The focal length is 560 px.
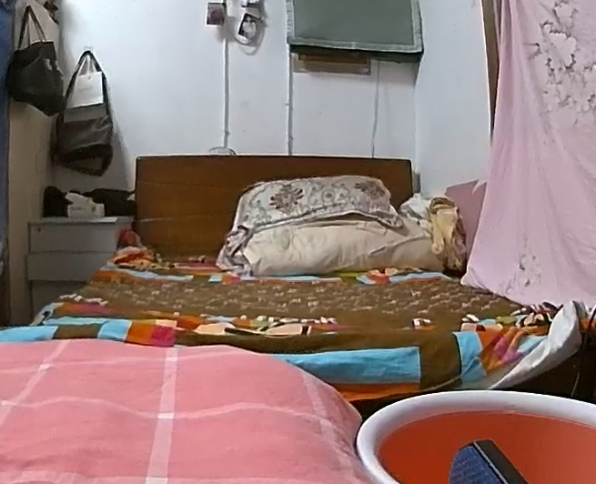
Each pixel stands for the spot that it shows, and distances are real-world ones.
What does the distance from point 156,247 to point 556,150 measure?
1839 millimetres

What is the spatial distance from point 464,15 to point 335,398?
2.27 m

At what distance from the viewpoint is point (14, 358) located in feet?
1.44

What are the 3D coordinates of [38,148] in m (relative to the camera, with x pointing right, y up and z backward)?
(-1.182, 0.449, -2.372)

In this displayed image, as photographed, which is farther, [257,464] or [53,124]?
[53,124]

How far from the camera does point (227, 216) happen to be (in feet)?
8.87

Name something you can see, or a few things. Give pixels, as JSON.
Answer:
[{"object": "orange bin", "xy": [534, 473]}]

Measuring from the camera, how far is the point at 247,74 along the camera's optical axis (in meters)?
2.81

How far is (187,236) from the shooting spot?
8.796 ft

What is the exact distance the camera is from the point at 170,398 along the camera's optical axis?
352 millimetres

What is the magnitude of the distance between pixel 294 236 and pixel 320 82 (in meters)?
1.02

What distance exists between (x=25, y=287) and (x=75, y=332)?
159.1 centimetres

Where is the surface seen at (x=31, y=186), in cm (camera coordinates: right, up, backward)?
(-117.0, 26.3, -227.9)

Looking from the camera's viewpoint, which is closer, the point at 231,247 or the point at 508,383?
the point at 508,383

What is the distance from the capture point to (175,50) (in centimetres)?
276.0

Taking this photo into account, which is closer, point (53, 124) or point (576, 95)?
point (576, 95)

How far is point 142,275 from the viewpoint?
2.02 m

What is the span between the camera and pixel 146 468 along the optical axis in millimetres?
243
